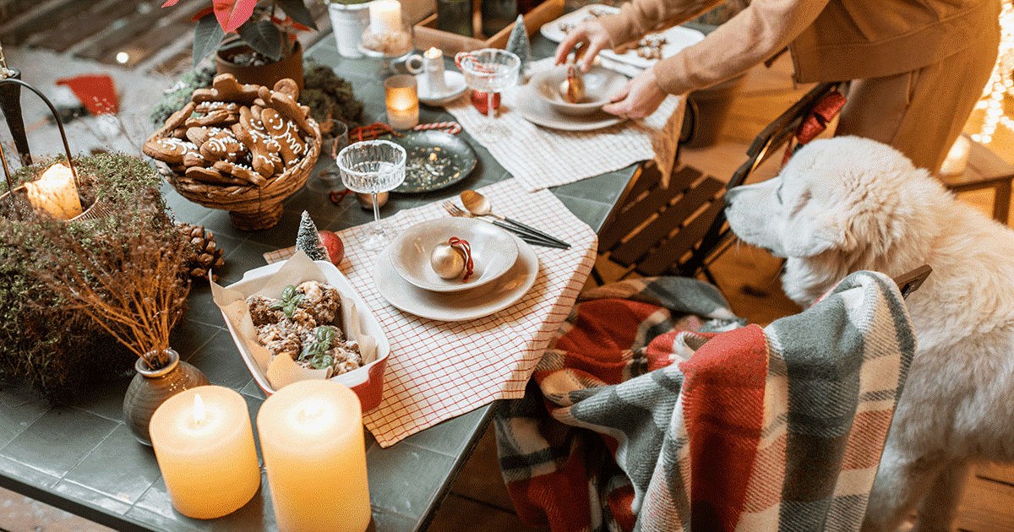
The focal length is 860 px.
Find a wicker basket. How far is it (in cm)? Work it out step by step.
Position in the image: (248, 197)
Endpoints: (181, 194), (308, 176)
Size in the image = sqrt((308 - 181)^2 + (194 - 176)^2) = 128 px
Actual size ≈ 23.5 cm
Depth = focal length * actual size / size in the image = 860 * 23.5 / 128 = 157.9 cm
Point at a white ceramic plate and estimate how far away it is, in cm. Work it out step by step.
Position in the image: (458, 300)
Endpoints: (381, 294), (533, 282)
Size in the image = sqrt((533 - 381)^2 + (294 - 282)^2) = 152 px
Actual size ≈ 26.9 cm
Depth = focal length * actual size / size in the image = 860 * 26.9 / 152 = 152.2 cm
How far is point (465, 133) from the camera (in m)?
2.019
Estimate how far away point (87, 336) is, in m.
1.272
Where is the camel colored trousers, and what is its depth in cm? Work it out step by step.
Position in the image: (922, 102)
Endpoints: (835, 133), (994, 62)
Size in the image = sqrt((994 - 835)^2 + (133 - 62)^2) = 174 px
Actual size ≈ 42.6 cm
Depth = focal length * actual size / size in the image = 860 * 42.6 / 174 = 210.6 cm
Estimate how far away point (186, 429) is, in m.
1.114
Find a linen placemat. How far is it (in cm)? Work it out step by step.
Position in the image: (476, 344)
Endpoints: (363, 420), (576, 219)
Size in the image = sqrt((576 - 363)^2 + (420 - 219)^2) = 293 px
Actual size ≈ 49.5 cm
Depth = focal length * actual size / size in the image = 860 * 49.5 / 293 = 145.3 cm
